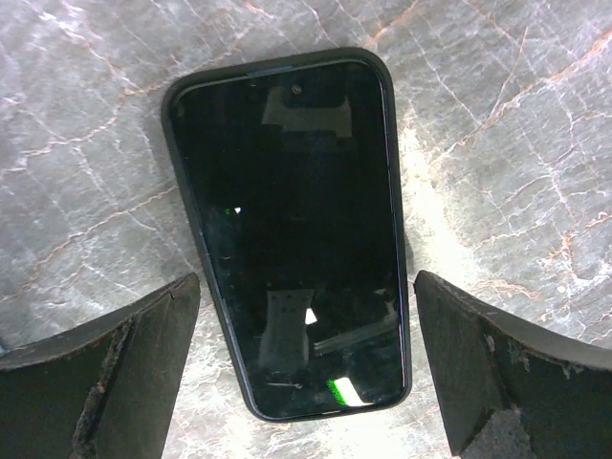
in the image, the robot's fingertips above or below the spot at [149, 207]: below
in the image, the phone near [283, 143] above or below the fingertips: above
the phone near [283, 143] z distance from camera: 0.126 m
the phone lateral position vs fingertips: left: 0.008 m
